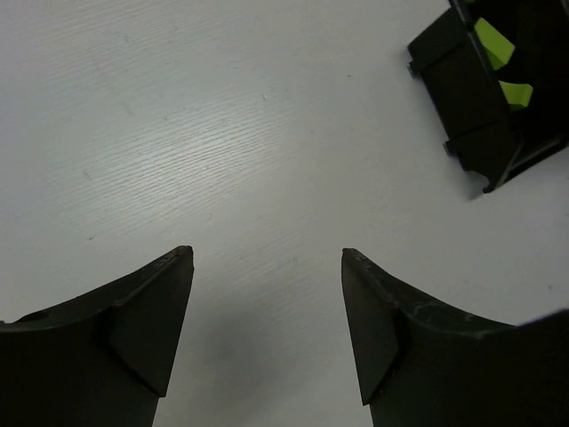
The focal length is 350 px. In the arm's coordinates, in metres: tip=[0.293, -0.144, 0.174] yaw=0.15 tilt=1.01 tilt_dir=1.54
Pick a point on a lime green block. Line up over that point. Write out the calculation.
Lime green block: pixel (499, 48)
Where the gripper would land: (223, 254)
Error right in the image ≈ 0.272 m
Error up in the image ≈ 0.209 m
Image right, in the arm's axes = (cos(yaw), sin(yaw)) = (cos(0.15), sin(0.15)) = (0.989, 0.149)
Image up, in the arm's axes = (-sin(yaw), cos(yaw)) = (-0.149, 0.989)
Move = error right * image right + error up * image up = 0.272 * (0.989, 0.149) + 0.209 * (-0.149, 0.989) = (0.238, 0.247) m
Goal = tip + move = (0.293, -0.144) + (0.238, 0.247) = (0.531, 0.103) m
Distance to move = sqrt(0.238^2 + 0.247^2) = 0.343 m
Lined up before moving (within 0.02 m)? 0.343 >= 0.02, so no
